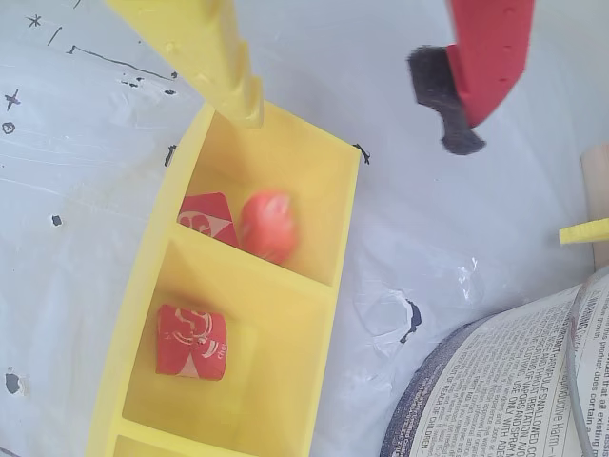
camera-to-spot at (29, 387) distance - 109 mm
